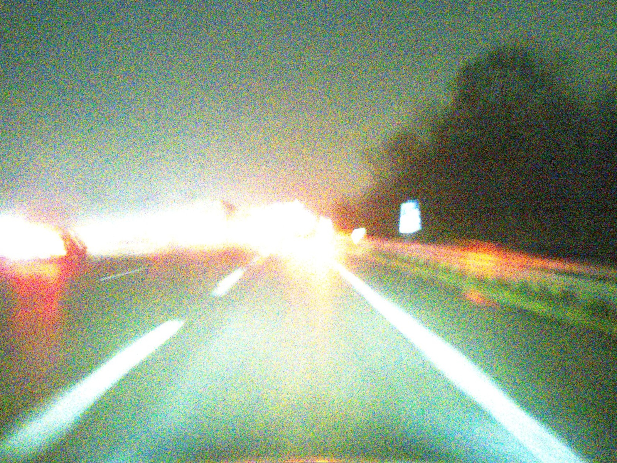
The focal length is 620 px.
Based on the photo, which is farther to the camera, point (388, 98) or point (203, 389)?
point (388, 98)

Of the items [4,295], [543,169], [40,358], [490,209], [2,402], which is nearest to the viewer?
[2,402]

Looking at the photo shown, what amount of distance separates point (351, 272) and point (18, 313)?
13097 mm

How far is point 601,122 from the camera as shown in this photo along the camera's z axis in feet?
76.1

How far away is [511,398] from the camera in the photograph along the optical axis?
5847mm

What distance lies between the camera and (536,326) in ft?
33.9

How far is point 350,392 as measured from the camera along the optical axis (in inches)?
237

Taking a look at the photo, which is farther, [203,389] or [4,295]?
[4,295]

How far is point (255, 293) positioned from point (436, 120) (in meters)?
27.0

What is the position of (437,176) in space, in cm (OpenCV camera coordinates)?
(771, -315, 3728)

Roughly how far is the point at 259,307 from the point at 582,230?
615 inches

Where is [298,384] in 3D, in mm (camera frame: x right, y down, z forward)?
(-104, 1496, 6403)

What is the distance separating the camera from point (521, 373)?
6.87 metres

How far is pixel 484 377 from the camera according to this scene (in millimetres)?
6660

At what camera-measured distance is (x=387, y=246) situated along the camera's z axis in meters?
37.7

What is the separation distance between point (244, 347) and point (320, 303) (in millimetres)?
5109

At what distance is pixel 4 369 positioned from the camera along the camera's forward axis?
6814 mm

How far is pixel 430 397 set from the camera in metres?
5.93

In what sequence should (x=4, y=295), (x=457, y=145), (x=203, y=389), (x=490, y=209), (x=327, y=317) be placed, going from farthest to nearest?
(x=457, y=145), (x=490, y=209), (x=4, y=295), (x=327, y=317), (x=203, y=389)

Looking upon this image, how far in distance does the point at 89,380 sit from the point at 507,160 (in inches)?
1003

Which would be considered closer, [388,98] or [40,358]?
[40,358]

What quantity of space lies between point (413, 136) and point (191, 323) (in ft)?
95.3

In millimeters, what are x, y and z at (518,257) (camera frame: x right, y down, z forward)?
(8955, 1081, 26587)
